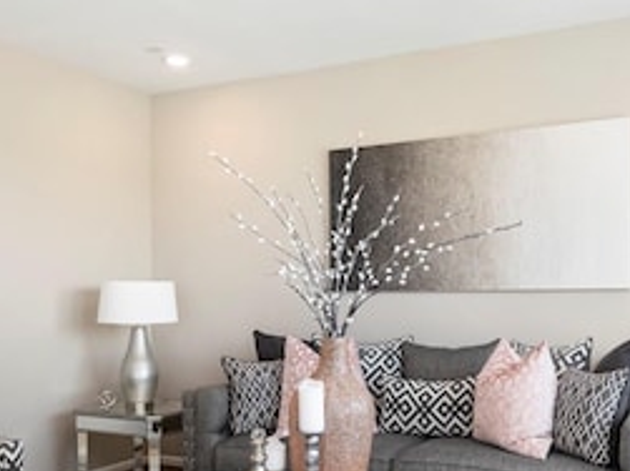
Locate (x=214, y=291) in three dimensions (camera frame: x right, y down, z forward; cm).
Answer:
(-64, 38, 460)

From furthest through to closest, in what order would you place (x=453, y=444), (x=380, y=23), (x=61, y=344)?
1. (x=61, y=344)
2. (x=380, y=23)
3. (x=453, y=444)

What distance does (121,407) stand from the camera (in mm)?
4156

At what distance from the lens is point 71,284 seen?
4342mm

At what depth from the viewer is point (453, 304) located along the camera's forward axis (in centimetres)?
379

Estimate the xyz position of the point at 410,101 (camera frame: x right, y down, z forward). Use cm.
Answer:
(55, -74, 400)

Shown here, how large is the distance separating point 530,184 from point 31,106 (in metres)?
2.79

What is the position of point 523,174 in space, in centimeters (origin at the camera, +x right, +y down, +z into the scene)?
(108, -31, 361)

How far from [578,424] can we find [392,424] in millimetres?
895

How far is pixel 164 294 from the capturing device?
4123mm

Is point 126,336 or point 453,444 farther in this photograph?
point 126,336

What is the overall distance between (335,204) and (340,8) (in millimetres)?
1147

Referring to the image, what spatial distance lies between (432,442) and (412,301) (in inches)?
38.5

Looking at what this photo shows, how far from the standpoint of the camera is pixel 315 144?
4290mm

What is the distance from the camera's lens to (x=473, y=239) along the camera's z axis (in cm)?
372

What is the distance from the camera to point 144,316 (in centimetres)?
399

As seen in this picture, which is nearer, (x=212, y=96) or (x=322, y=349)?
(x=322, y=349)

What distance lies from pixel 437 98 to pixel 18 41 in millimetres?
2274

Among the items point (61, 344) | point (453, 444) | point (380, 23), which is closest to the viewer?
point (453, 444)

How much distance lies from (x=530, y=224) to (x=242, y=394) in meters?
1.70

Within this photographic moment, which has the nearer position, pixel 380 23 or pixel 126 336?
pixel 380 23

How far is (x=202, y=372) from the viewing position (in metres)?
4.62

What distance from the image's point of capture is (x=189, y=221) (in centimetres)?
475
